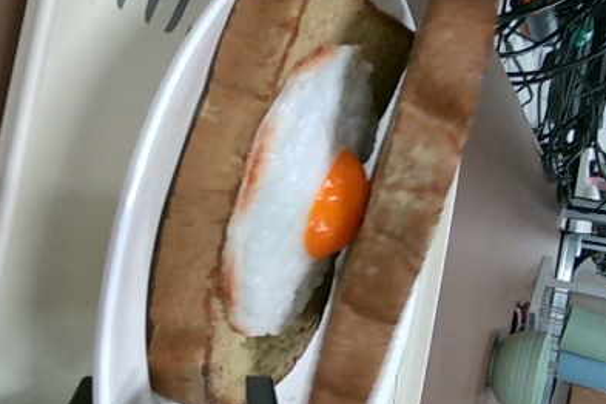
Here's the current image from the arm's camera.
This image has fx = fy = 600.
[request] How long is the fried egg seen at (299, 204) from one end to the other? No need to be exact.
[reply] 0.09 m
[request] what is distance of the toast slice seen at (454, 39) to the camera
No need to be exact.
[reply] 0.15 m
